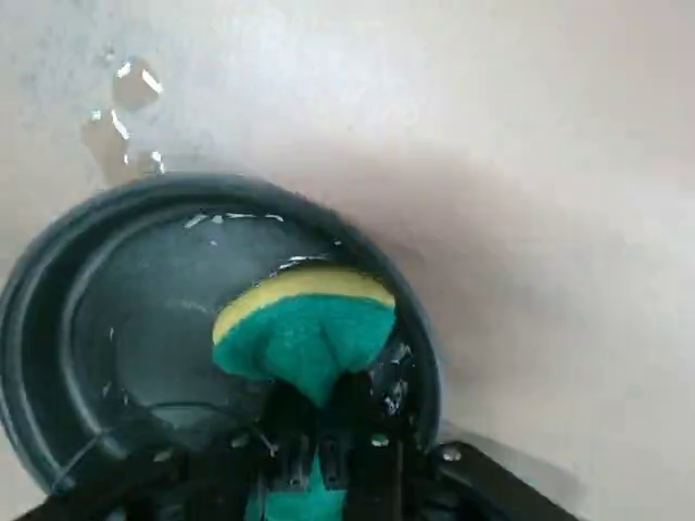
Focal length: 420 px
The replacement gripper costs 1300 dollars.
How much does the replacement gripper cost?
The replacement gripper costs 1300 dollars.
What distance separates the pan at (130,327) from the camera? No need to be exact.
About 175 millimetres
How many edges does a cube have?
A cube has 12 edges.
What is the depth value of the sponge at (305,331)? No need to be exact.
About 142 millimetres
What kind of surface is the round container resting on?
It is resting on a smooth, pale surface with a few drops of liquid on it.
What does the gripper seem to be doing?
It seems to be washing a dark round container with a sponge.
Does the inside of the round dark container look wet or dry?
It looks wet, with shiny patches of liquid inside.
